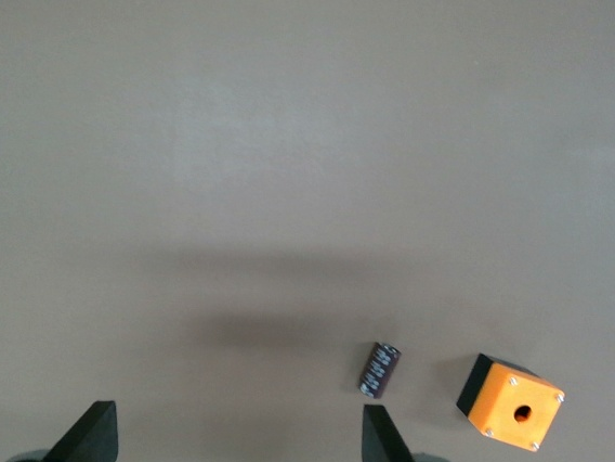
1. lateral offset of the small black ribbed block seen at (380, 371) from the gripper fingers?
Estimate: 0.142 m to the right.
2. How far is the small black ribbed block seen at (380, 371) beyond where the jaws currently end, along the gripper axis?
Approx. 0.315 m.
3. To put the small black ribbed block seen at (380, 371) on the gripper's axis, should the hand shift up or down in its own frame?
Shift down.
